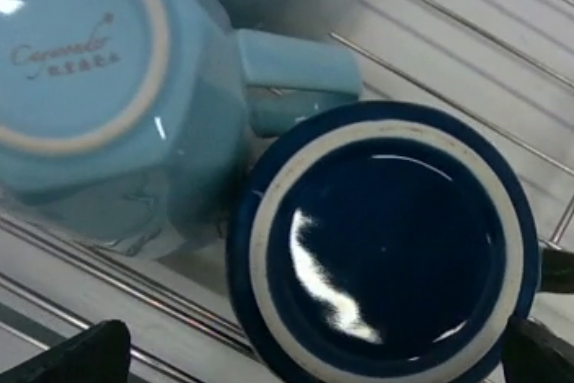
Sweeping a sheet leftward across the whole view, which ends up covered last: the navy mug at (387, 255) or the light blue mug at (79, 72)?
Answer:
The light blue mug
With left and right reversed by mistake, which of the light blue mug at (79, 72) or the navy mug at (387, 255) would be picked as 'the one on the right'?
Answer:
The light blue mug
